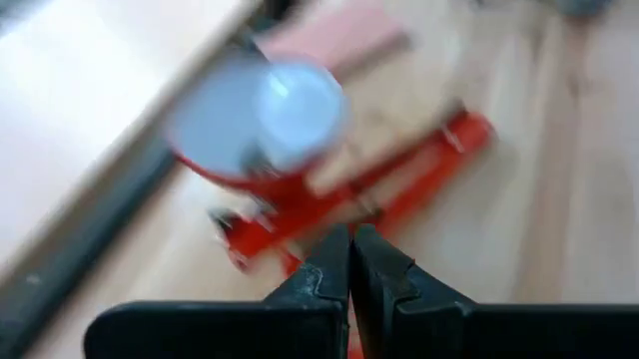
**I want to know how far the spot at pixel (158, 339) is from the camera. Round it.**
3 cm

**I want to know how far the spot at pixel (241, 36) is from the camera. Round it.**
61 cm

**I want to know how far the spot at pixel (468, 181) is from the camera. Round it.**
30 cm

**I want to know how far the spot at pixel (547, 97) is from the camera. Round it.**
34 cm

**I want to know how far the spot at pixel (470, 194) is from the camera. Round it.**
30 cm

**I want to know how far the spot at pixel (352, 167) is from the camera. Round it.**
34 cm

